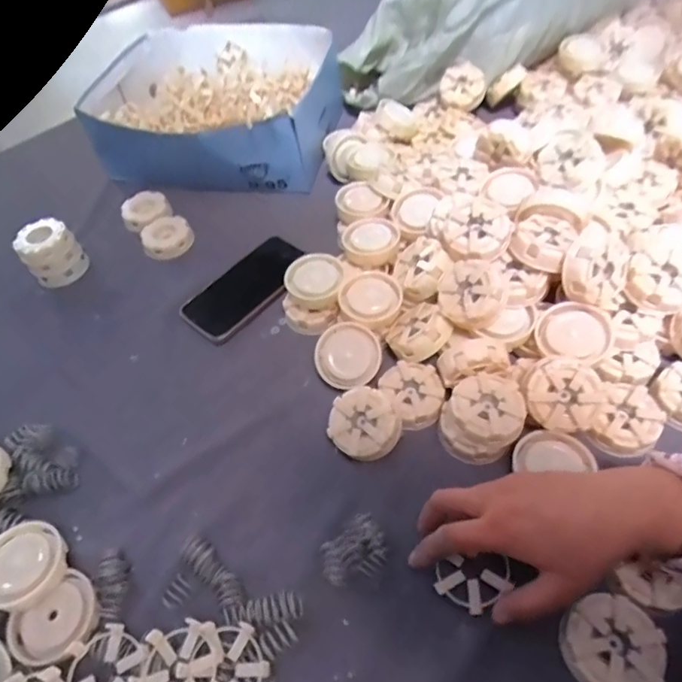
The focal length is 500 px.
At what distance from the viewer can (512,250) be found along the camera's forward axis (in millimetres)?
507

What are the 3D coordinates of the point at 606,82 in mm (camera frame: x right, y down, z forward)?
(396, -386, 750)

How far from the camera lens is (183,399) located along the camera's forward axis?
0.530 m

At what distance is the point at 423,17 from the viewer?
33.09 inches

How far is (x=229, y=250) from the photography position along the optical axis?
67.9 cm

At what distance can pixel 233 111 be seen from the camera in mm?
673

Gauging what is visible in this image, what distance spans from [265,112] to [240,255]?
180 millimetres

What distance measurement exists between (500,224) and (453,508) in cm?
28.1

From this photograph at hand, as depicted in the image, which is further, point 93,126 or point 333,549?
point 93,126

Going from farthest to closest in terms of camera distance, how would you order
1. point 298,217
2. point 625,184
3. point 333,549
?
1. point 298,217
2. point 625,184
3. point 333,549

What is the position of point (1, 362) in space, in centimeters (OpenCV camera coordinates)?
(-39.6, 2.5, 59.0)

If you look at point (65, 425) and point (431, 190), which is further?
point (431, 190)

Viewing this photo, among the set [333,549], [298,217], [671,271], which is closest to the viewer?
[333,549]

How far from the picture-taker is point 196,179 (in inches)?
29.59

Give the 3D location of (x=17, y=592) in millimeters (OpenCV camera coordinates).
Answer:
(-256, 199, 400)

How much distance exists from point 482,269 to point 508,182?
0.159 metres

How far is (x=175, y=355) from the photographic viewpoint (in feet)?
1.854

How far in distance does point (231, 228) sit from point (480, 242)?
357 mm

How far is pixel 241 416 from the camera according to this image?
530 millimetres

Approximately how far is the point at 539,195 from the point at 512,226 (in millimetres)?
63

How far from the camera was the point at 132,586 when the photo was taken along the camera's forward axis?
0.429 meters

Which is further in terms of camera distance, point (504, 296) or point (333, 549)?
point (504, 296)

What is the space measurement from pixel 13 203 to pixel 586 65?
924 millimetres
